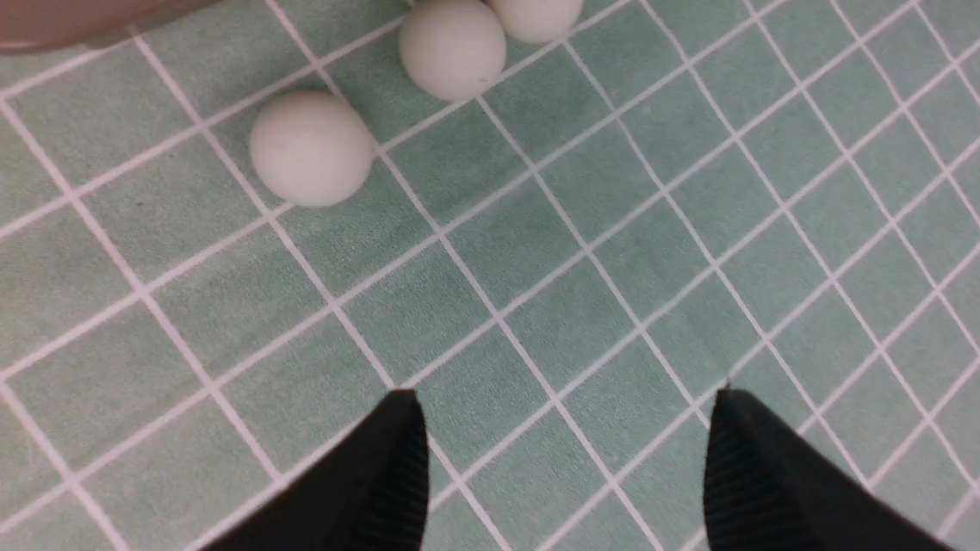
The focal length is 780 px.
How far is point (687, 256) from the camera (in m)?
0.333
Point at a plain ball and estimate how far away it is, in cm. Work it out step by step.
Position in the image: (312, 149)
Endpoints: (286, 199), (336, 98)
Size in pixels = sqrt((336 - 286)^2 + (199 - 98)^2) = 113 px
Physical size: about 3.8 cm
Depth = focal length * physical size / size in pixels = 780 * 3.8 / 113 = 26.2 cm
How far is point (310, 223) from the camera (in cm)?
28.2
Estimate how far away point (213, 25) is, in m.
0.283
